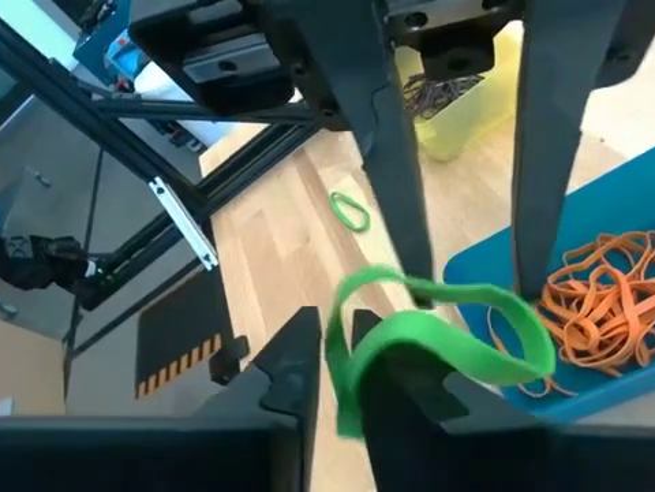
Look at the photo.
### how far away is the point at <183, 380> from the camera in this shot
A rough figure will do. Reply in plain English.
Estimated at 175 cm.

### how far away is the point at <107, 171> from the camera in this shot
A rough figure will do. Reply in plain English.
Estimated at 327 cm.

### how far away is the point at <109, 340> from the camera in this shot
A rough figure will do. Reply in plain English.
Estimated at 219 cm.

